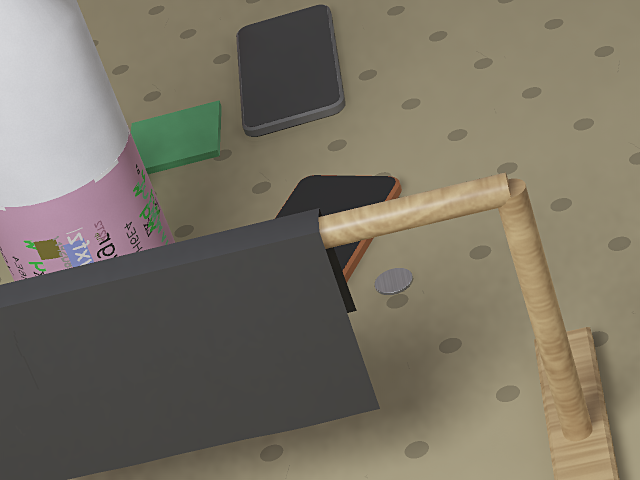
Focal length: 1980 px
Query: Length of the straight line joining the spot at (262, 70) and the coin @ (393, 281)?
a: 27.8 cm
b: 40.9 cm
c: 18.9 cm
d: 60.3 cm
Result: a
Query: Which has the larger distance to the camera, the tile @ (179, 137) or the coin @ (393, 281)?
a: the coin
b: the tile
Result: b
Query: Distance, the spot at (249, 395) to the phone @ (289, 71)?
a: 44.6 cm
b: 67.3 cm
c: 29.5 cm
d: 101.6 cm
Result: a
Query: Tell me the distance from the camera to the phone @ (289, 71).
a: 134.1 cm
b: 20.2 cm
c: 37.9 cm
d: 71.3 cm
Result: a
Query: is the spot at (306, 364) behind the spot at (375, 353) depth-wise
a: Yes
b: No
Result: b
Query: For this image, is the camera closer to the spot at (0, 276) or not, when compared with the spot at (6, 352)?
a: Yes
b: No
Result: b
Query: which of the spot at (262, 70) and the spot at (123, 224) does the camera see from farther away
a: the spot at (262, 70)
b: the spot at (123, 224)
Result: a
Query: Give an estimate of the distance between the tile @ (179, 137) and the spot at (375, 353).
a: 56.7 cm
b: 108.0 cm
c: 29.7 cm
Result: c
